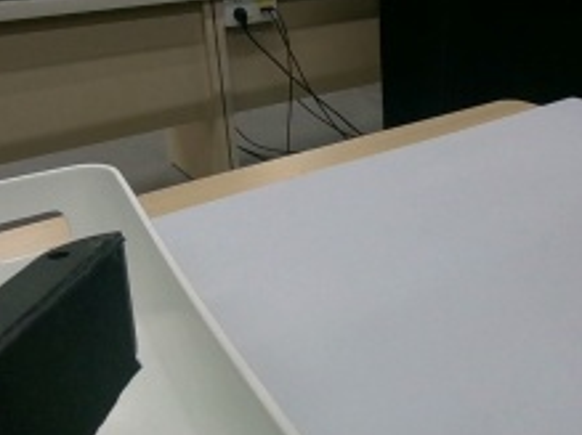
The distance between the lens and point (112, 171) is 0.3 m.
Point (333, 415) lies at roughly 0.3 m from the camera.
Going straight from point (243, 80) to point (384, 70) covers 0.5 m.
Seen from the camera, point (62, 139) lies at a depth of 1.6 m.
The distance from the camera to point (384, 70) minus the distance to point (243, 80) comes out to -0.3 m.
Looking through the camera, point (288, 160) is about 0.6 m away.
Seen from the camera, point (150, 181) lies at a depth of 2.2 m.
